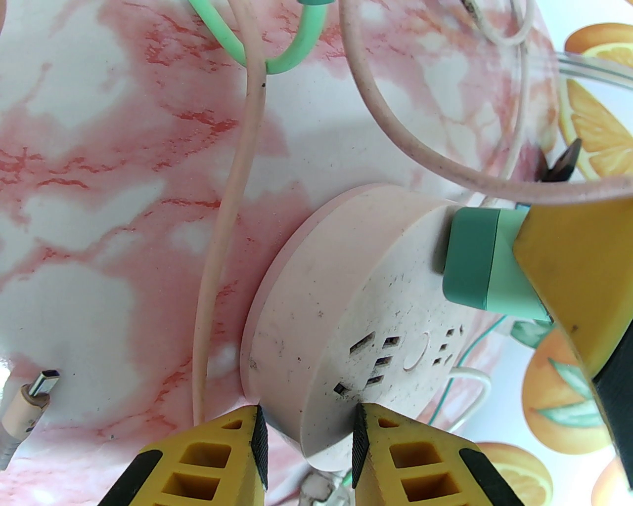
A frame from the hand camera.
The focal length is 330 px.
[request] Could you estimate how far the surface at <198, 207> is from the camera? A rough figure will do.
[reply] 0.07 metres.
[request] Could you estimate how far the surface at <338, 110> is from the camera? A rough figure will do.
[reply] 0.09 metres.
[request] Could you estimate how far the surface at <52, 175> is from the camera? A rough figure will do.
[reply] 0.05 metres.
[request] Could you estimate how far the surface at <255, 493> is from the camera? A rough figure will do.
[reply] 0.06 metres.
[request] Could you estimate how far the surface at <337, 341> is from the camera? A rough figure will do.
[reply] 0.07 metres.
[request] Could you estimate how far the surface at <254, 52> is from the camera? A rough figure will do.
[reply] 0.06 metres.
